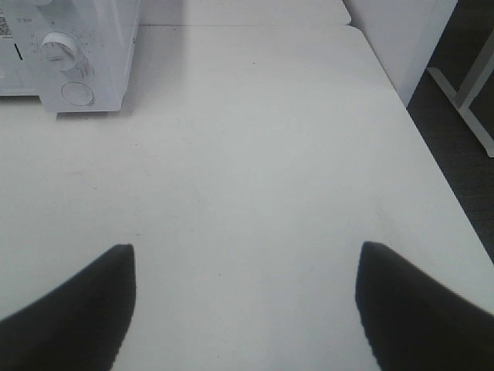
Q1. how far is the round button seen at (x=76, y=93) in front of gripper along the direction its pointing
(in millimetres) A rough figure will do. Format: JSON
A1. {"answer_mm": 378}

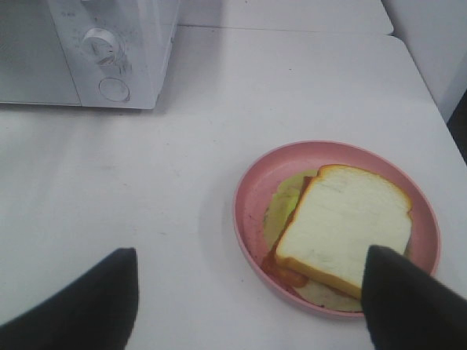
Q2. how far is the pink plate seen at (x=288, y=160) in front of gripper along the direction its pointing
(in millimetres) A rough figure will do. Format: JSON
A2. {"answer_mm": 333}

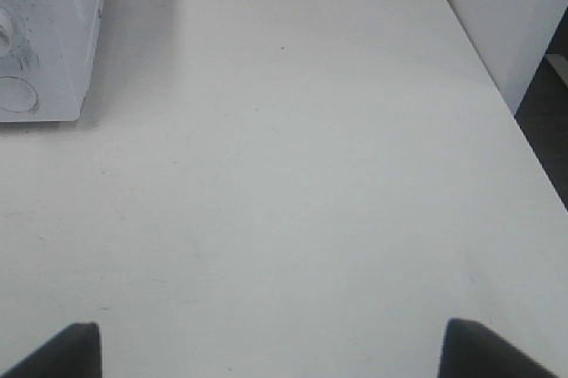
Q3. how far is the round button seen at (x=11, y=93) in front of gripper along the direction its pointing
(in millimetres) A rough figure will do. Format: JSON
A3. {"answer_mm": 379}

